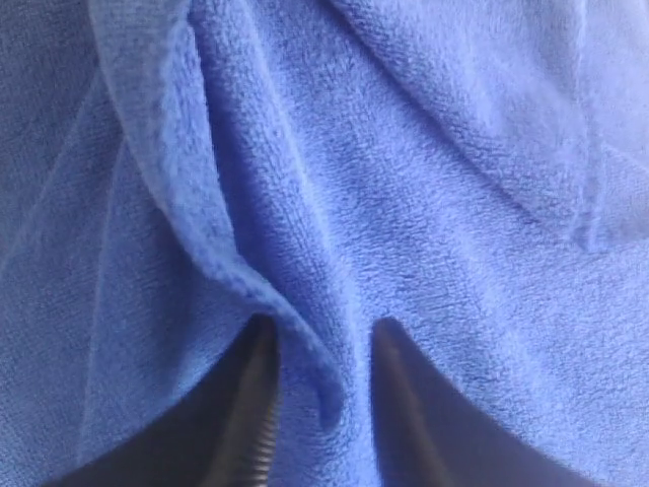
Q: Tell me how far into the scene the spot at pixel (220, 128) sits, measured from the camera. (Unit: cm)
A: 11.2
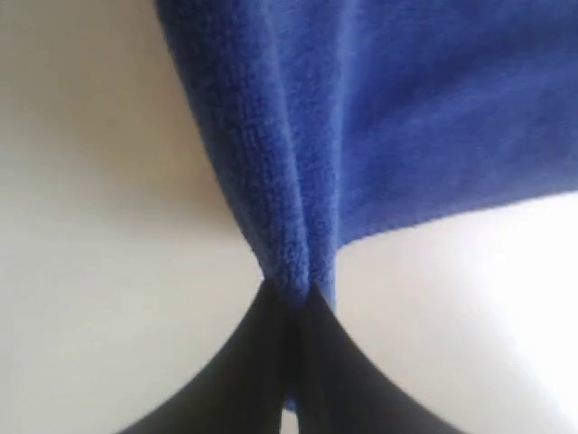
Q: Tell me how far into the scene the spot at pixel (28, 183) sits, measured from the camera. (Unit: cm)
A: 14.0
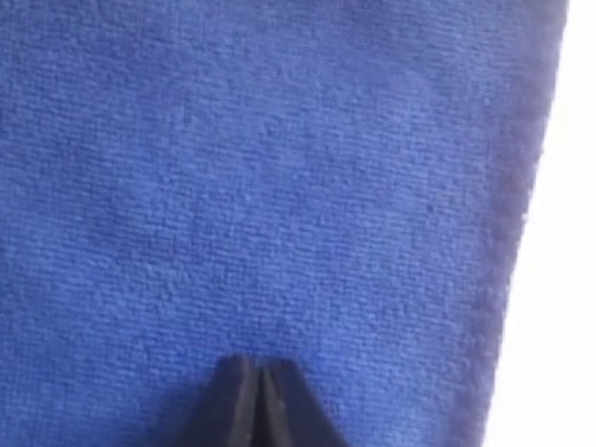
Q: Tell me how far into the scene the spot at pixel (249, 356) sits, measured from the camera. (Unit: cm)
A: 11.5
